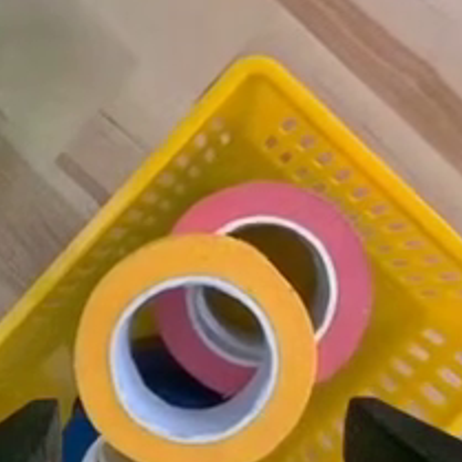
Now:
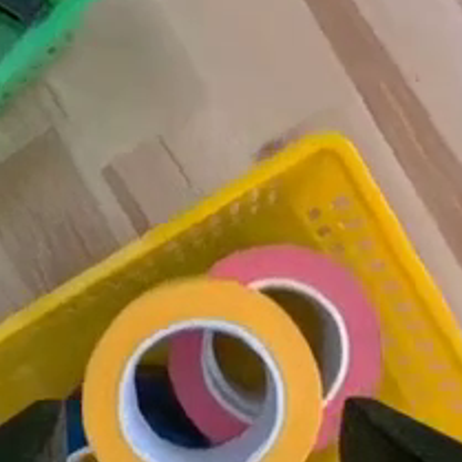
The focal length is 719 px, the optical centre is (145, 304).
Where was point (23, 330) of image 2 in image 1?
[11, 337]
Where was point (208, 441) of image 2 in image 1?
[220, 395]
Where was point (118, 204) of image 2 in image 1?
[81, 189]
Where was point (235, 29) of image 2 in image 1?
out of view
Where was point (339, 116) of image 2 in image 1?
[270, 39]
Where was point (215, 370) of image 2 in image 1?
[211, 322]
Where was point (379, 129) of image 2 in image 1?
[316, 39]
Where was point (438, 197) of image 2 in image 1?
[395, 90]
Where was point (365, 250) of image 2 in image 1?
[326, 164]
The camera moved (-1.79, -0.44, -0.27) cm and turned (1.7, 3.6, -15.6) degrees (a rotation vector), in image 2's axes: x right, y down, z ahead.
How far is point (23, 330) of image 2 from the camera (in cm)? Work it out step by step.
Same point in image 1: (11, 337)
Lens distortion: small
Without the rotation = (11, 337) rotated by (-1.7, -3.6, 15.6) degrees = (-43, 315)
Parallax in x = -43 − 23 = -66 px
Pixels from centre = -43 − 145 = -188 px
Depth = (focal length × move right − pixels from centre × move ahead) / parallax = (719 × (-1.79) − (-188) × (-0.27)) / (-66) = (-1287.01 − 50.76) / (-66) = -1337.77 / (-66) = 20.3 cm
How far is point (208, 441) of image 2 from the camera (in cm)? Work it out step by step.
Same point in image 1: (220, 395)
Lens distortion: small
Without the rotation = (220, 395) rotated by (-1.7, -3.6, 15.6) degrees = (145, 427)
Parallax in x = 145 − 208 = -63 px
Pixels from centre = 145 − 145 = 0 px
Depth = (focal length × move right − pixels from centre × move ahead) / parallax = (719 × (-1.79) − 0 × (-0.27)) / (-63) = (-1287.01 − 0) / (-63) = -1287.01 / (-63) = 20.4 cm
